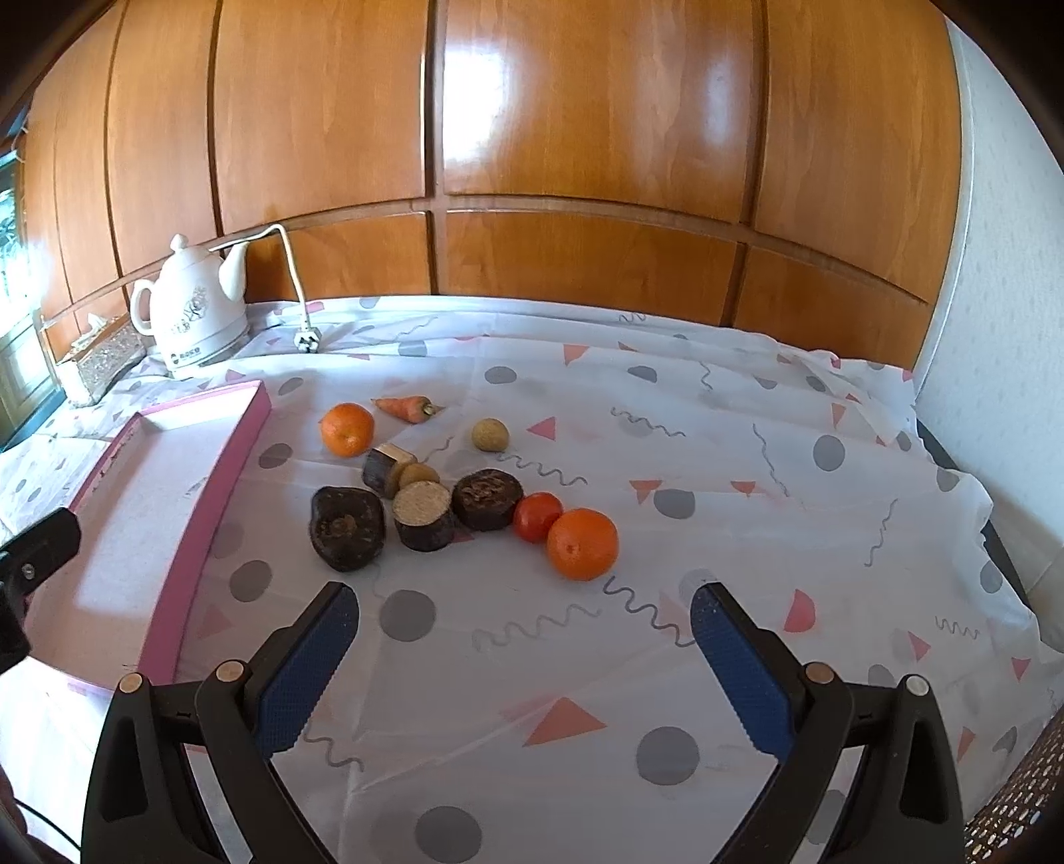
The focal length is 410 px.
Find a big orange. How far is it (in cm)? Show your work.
Location: (582, 541)
Endpoints: (546, 544), (618, 544)
Span in pixels = 618 - 546 = 72 px
Real span ≈ 3.8 cm
Depth = focal length · real span / span in pixels = 410 · 3.8 / 72 = 21.6 cm
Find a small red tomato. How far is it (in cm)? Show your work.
Location: (537, 511)
Endpoints: (521, 538), (549, 494)
Span in pixels = √((549 - 521)² + (538 - 494)²) = 52 px
Real span ≈ 3.0 cm
Depth = focal length · real span / span in pixels = 410 · 3.0 / 52 = 23.7 cm
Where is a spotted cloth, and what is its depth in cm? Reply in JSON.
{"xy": [504, 709], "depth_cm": 16.0}
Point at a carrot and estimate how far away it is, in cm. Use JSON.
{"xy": [415, 409], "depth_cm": 31.8}
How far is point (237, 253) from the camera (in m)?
0.39
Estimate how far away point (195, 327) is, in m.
0.39
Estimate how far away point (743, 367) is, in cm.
42.5
